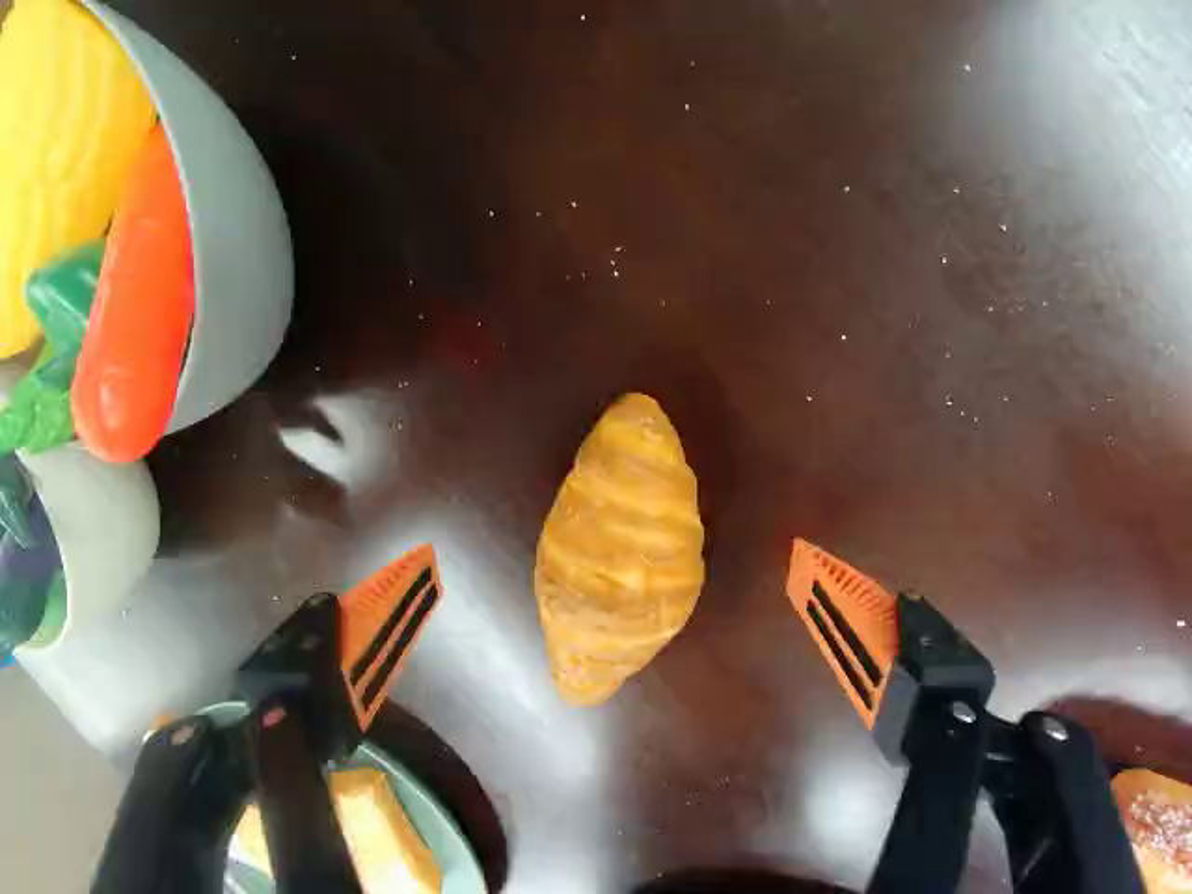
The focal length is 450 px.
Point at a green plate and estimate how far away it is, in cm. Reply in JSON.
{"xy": [429, 814], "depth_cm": 27.3}
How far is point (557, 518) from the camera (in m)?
0.173
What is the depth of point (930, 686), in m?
0.105
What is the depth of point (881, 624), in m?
0.130
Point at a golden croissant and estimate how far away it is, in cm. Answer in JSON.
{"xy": [619, 568], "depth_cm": 16.0}
